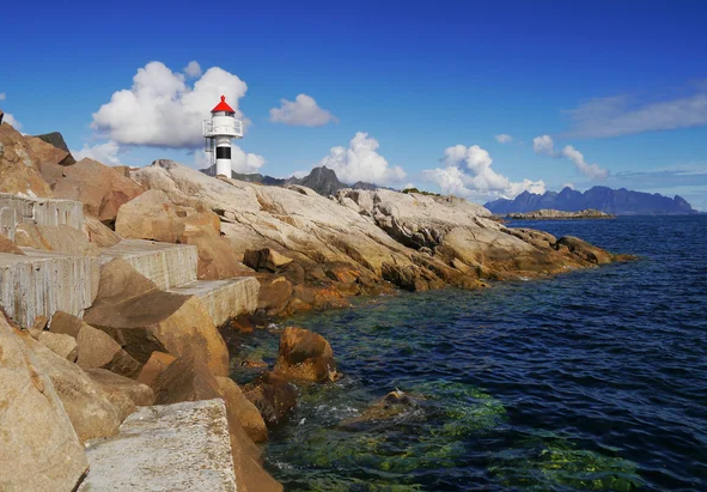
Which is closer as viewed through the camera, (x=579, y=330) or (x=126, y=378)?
(x=126, y=378)

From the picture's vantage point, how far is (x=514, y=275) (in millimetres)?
32190

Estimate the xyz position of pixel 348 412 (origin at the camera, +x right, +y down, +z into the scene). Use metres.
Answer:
(-0.10, 3.60, 11.37)

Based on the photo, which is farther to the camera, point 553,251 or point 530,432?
point 553,251

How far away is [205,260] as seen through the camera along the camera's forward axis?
19.9m

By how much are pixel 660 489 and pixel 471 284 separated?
65.9 ft

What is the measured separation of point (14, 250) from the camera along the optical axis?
989 cm

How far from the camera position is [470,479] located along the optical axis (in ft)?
28.6

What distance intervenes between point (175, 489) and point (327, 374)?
8342 millimetres

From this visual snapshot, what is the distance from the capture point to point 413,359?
15.5 m

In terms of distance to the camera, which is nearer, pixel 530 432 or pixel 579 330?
pixel 530 432

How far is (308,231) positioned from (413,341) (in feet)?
45.2

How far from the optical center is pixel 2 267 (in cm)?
839

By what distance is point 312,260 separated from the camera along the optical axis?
2767 centimetres

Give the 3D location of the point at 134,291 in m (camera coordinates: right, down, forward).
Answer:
(-5.07, 1.05, 12.18)

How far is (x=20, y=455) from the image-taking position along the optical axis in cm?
455

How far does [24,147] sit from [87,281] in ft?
28.2

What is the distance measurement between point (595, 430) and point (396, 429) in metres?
3.97

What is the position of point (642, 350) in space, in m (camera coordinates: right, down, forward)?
(8.88, 3.19, 16.07)

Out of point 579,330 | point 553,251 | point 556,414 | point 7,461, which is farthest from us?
point 553,251

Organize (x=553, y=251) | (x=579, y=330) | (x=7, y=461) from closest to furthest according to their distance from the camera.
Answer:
(x=7, y=461) < (x=579, y=330) < (x=553, y=251)

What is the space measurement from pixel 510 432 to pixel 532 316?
11972mm

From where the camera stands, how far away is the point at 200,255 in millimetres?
19943
